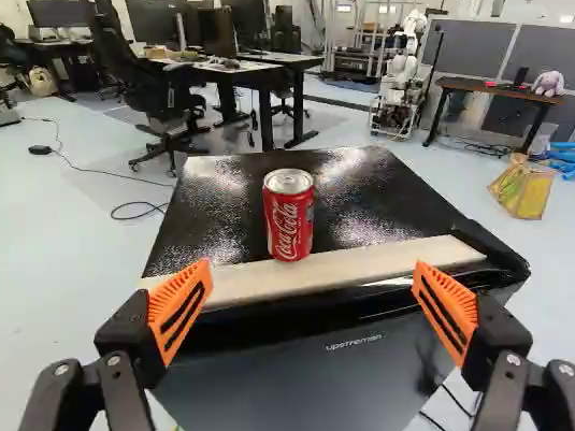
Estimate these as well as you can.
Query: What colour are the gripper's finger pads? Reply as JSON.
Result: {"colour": "orange"}
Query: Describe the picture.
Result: A red Coca-Cola can stands on a glossy black surface beside a pale strip, between two orange-padded grippers, with desks and chairs in the background.
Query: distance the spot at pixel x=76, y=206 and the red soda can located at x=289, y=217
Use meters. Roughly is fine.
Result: ~2.1 metres
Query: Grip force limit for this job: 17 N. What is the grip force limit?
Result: 17 N
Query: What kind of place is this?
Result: It is an indoor lab or office-like workspace with desks and chairs.
